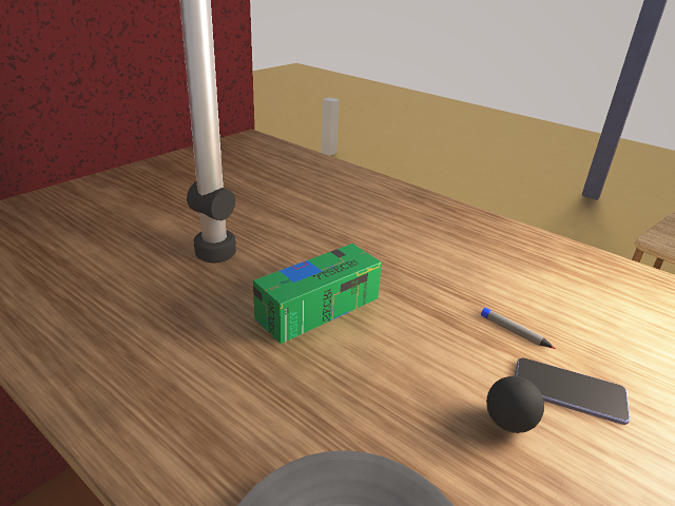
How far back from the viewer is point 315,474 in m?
0.555

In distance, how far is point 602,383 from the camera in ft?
2.309

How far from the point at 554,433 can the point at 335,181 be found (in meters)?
0.792

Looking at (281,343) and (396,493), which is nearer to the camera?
(396,493)

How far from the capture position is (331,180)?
127.0cm

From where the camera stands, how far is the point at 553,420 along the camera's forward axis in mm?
655

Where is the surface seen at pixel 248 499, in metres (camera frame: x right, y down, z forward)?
(-0.090, 0.249, 0.521)

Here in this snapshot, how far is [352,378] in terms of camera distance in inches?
27.54

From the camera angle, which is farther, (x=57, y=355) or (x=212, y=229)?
(x=212, y=229)

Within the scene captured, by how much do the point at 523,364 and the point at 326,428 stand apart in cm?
30.0

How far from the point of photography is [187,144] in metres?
1.417

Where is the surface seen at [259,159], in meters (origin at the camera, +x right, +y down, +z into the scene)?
(-0.205, -0.247, 1.367)

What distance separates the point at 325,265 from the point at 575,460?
42.3 centimetres

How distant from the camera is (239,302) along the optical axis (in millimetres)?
834

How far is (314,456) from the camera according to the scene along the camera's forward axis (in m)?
0.567

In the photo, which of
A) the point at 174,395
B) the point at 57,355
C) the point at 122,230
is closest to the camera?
the point at 174,395

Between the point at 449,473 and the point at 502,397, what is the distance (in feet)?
0.351
